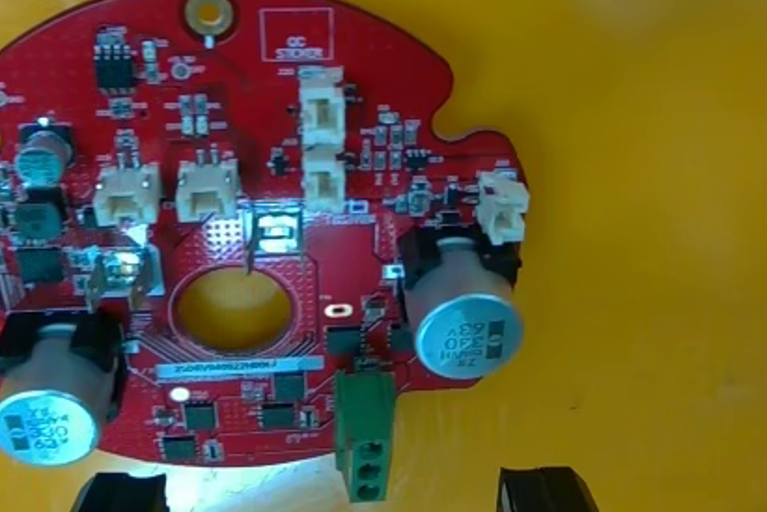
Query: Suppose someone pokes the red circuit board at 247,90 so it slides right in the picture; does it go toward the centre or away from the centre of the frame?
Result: toward the centre
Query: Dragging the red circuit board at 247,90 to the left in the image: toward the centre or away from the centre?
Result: away from the centre
